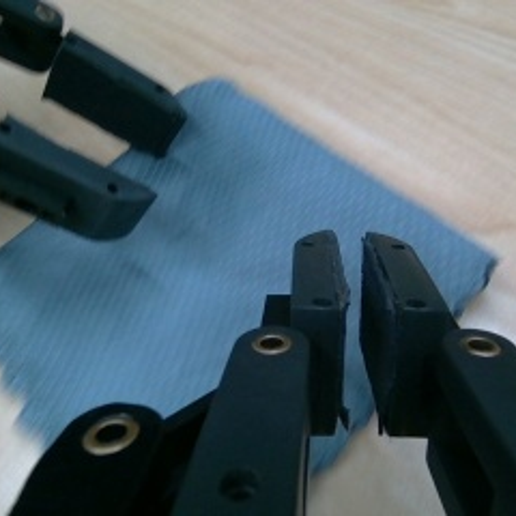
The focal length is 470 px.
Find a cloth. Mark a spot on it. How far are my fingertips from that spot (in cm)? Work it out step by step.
Where the fingertips would meet: at (348, 285), depth ≈ 11.2 cm
Cloth: at (110, 319), depth ≈ 14.1 cm
Ahead = object depth − fingertip depth = 14.1 − 11.2 = 2.9 cm
Right of the fingertips ≈ -6.9 cm
Down from the fingertips ≈ 1.2 cm
Distance = √(ahead² + right² + down²) = √(2.9² + (-6.9)² + 1.2²) = 7.6 cm
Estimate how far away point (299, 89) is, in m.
0.196
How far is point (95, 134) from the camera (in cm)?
18.9
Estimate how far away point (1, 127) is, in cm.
11.3
